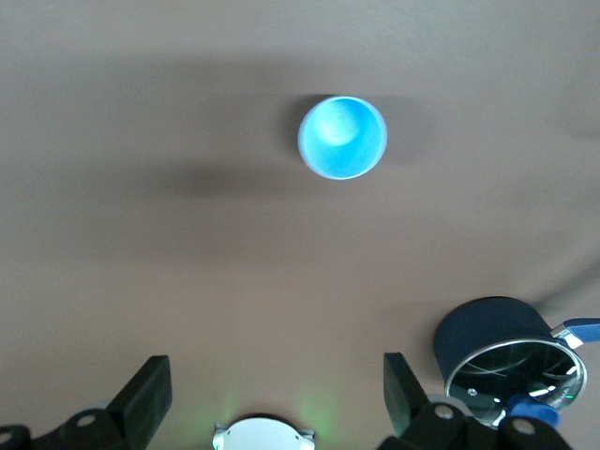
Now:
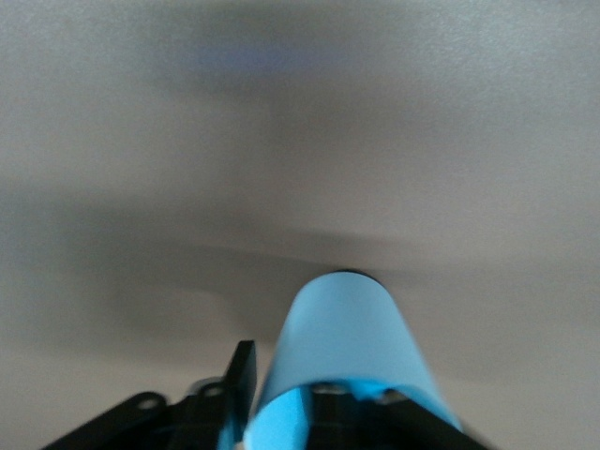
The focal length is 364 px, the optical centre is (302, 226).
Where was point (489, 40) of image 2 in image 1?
out of view
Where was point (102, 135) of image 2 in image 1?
[216, 32]
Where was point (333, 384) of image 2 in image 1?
on the gripper
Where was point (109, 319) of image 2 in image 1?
[206, 148]
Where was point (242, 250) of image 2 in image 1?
[283, 92]
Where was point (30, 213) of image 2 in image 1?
[171, 81]
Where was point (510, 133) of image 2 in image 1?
[400, 18]
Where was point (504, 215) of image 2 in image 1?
[403, 60]
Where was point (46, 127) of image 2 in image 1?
[188, 31]
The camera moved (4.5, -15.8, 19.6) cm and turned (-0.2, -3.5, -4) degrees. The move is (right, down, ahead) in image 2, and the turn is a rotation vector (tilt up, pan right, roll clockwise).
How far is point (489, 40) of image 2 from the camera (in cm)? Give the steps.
In image 1: out of view, so can't triangulate
Depth by eye ≈ 13.4 cm
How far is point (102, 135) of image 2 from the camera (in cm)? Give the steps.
In image 1: (216, 32)
Lens distortion: small
Corrected for the turn = (216, 32) rotated by (0.2, 3.5, 4) degrees = (253, 28)
Parallax in x = 253 − 102 = 151 px
Pixels from centre = 253 − 302 = -49 px
Depth = (focal length × move right − pixels from centre × move ahead) ÷ parallax = (364 × 4.5 − (-49) × 19.6) ÷ 151 = (1638 − (-960.4)) ÷ 151 = 2598.4 ÷ 151 = 17.2 cm
